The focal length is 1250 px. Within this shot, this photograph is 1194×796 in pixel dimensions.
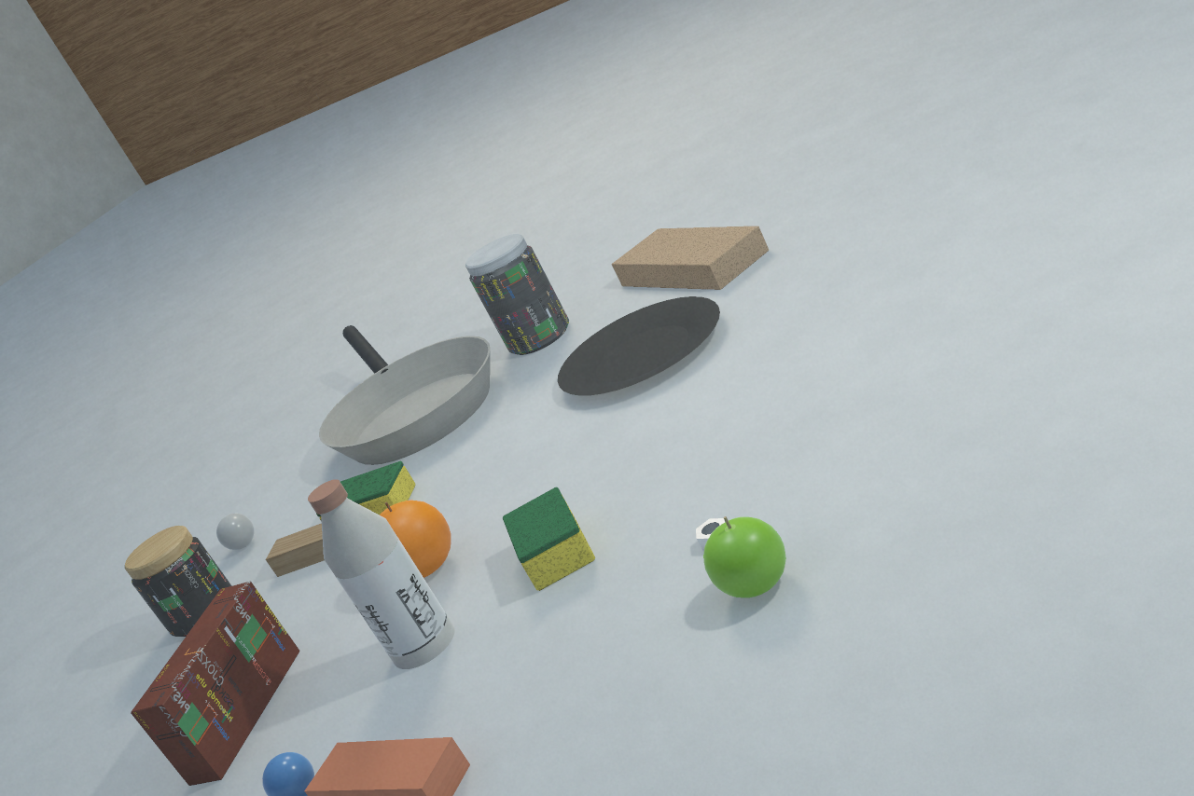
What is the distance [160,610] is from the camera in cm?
130.9

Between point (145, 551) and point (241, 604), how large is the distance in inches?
9.44

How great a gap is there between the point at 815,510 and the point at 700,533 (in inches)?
3.79

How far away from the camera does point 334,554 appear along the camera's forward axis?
1.029 m

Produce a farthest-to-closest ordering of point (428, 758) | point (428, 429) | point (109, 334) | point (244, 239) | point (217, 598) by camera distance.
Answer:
point (244, 239), point (109, 334), point (428, 429), point (217, 598), point (428, 758)

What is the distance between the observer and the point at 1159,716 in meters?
0.688

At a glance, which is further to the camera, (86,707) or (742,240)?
(742,240)

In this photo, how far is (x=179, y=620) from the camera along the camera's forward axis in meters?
1.311

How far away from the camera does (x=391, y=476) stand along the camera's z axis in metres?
1.360

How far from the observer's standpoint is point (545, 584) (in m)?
1.087

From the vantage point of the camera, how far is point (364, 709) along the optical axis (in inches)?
41.44

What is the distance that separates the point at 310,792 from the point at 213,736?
16.8 cm

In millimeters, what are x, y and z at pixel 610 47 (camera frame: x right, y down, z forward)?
(35, -906, 3214)

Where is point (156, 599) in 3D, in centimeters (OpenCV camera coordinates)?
(-46.0, 21.1, 130.1)

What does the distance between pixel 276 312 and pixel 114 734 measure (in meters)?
1.269

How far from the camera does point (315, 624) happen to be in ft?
4.008

